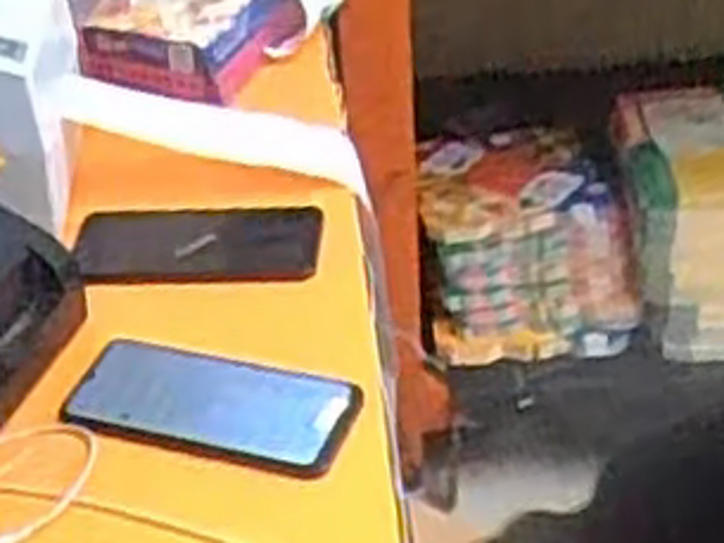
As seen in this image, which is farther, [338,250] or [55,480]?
[338,250]

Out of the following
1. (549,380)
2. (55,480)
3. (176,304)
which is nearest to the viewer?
(55,480)

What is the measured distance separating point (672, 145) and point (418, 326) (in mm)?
454

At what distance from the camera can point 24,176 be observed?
3.260 feet

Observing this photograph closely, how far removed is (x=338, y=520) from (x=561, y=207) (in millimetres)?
905

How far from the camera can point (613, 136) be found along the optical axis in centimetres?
210.5

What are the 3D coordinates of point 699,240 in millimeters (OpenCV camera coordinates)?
(412, -37, 1887)

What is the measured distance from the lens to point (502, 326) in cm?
194.9

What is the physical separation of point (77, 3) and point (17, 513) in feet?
1.582

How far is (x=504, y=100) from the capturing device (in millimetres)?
2153

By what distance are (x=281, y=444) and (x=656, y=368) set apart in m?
1.168

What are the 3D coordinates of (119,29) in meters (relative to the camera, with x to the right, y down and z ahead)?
(-0.189, -0.188, 1.175)

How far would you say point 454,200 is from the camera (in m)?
1.999

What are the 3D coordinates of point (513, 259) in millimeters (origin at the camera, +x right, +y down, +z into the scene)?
(196, -15, 1978)

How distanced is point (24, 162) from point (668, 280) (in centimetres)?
108.3

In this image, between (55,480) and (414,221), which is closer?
(55,480)

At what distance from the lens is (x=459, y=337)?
6.304ft

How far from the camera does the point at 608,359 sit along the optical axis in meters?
1.955

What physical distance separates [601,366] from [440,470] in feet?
0.855

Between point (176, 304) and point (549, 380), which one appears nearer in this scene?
point (176, 304)

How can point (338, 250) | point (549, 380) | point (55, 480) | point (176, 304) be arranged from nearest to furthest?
point (55, 480), point (176, 304), point (338, 250), point (549, 380)

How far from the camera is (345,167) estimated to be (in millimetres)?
1089

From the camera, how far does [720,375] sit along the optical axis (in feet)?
6.128
